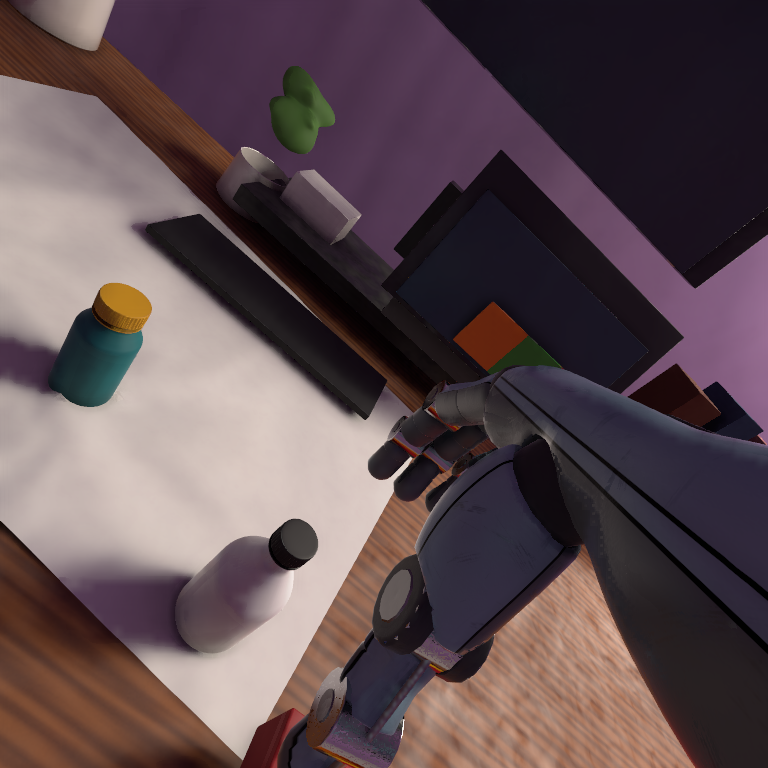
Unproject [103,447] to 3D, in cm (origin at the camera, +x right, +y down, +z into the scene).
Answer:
(-25.8, 5.8, 42.8)

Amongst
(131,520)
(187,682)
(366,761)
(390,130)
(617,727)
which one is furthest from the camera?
(390,130)

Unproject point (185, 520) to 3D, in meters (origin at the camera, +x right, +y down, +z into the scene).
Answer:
(-0.187, 0.128, 0.438)

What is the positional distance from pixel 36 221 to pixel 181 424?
0.307m

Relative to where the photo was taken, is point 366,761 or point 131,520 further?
point 131,520

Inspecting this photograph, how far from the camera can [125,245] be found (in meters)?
0.633

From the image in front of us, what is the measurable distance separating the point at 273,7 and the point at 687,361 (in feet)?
5.302

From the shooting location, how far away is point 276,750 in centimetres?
30.0

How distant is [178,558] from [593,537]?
0.417m

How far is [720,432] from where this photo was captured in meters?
0.870

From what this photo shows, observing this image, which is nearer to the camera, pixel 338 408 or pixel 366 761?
pixel 366 761

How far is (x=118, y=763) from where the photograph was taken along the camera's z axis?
11.94 inches

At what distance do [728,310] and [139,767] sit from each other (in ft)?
5.471

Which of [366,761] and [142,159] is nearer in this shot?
[366,761]

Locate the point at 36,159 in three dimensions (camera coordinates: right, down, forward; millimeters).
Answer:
(-466, -301, 625)

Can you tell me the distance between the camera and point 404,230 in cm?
149.3

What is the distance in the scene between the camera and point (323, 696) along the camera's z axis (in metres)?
0.123

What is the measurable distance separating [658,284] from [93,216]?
1438 mm

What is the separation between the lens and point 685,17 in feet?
2.264

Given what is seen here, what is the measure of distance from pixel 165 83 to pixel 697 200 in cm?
152.7

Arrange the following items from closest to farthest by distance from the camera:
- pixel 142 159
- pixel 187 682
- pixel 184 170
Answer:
pixel 187 682
pixel 142 159
pixel 184 170

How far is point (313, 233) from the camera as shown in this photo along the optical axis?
2.915 ft

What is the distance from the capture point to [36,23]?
854mm
